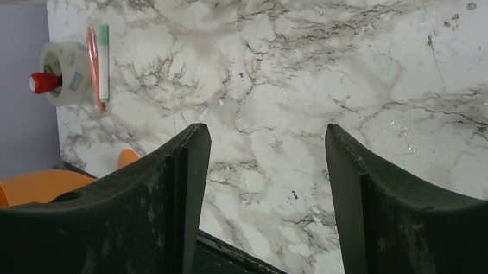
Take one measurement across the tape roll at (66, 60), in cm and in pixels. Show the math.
Physical size ~ 10.2 cm
Edge pixels: (61, 43), (70, 104)
Size in the image = sqrt((70 - 61)**2 + (104 - 43)**2) = 62 px
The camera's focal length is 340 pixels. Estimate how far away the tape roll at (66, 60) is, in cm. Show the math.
Depth = focal length * physical size / size in the image = 340 * 10.2 / 62 = 55.9 cm
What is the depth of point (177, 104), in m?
0.441
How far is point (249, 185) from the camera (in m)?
0.381
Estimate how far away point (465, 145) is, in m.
0.245
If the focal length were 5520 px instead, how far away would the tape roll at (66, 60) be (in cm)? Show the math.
Depth = focal length * physical size / size in the image = 5520 * 10.2 / 62 = 908.1 cm
